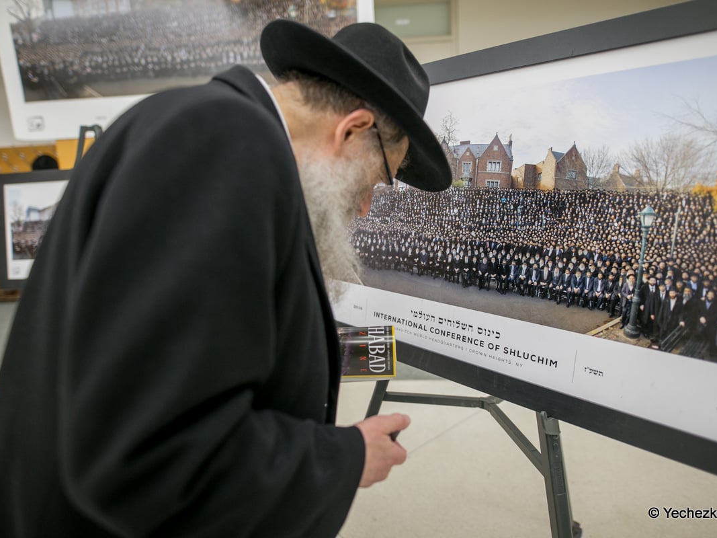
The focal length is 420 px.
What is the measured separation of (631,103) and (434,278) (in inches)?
20.3

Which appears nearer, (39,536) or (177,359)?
(177,359)

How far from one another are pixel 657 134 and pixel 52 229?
0.90 meters

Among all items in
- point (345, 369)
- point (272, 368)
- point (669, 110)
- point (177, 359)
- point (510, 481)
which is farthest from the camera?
point (510, 481)

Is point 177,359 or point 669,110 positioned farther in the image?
point 669,110

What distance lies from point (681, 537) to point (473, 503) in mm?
486

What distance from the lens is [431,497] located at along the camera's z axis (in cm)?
117

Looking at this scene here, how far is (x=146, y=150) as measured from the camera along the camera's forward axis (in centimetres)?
43

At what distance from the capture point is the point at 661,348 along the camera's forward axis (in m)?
0.66

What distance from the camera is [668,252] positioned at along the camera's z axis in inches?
25.7

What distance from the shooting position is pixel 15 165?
4.68 meters

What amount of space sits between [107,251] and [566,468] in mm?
1378

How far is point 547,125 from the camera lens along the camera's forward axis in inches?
30.8

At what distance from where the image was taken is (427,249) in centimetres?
103

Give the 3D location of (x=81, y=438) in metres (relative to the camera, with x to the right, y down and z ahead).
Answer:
(-0.25, 0.16, 0.40)

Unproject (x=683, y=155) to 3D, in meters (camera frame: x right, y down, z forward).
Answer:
(0.51, -0.18, 0.63)

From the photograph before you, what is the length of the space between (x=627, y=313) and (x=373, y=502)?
861 millimetres

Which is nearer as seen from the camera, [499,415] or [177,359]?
[177,359]

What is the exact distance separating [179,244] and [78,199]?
6.6 inches

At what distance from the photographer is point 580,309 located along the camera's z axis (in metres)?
0.75

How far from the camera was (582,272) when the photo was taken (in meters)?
0.76

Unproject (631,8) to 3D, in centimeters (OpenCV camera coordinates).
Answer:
(205, -196, 306)

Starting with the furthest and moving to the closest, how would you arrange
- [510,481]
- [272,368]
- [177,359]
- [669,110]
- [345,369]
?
1. [510,481]
2. [345,369]
3. [669,110]
4. [272,368]
5. [177,359]
